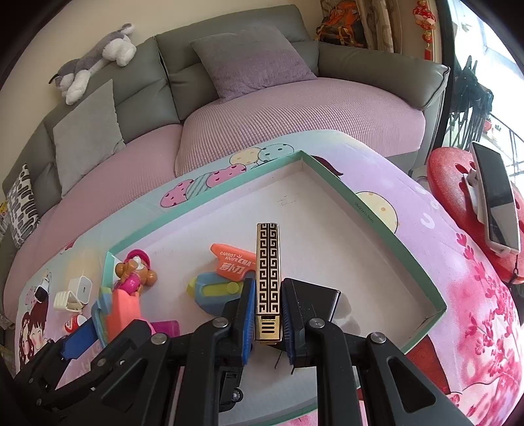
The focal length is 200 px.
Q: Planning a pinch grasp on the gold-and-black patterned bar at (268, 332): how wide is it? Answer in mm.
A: The gold-and-black patterned bar at (268, 332) measures 14 mm across.
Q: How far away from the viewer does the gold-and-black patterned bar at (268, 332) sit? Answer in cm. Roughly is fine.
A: From the lens, the gold-and-black patterned bar at (268, 332) is about 10 cm away.
